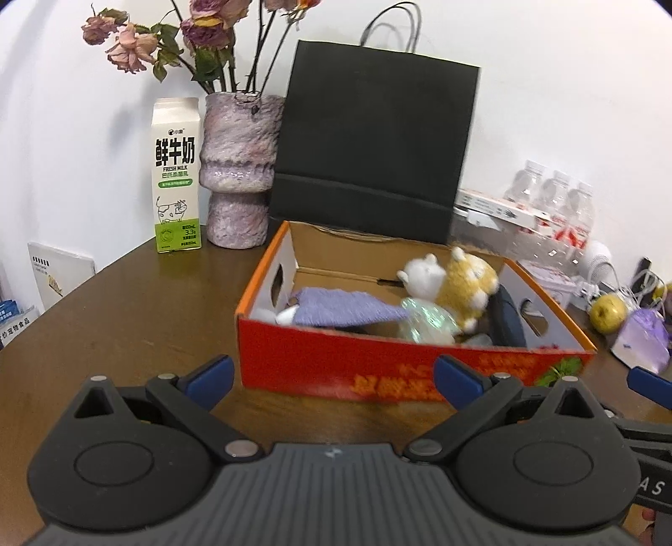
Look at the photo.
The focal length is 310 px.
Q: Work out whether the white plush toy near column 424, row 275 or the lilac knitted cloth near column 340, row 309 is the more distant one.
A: The white plush toy.
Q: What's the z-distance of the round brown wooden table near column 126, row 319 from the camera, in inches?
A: 11.0 in.
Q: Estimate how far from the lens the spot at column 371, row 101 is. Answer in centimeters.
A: 35.8 cm.
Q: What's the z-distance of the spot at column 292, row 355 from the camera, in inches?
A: 8.4 in.
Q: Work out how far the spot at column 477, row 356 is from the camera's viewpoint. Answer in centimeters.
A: 21.1 cm.
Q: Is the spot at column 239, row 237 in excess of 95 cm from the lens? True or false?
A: False.
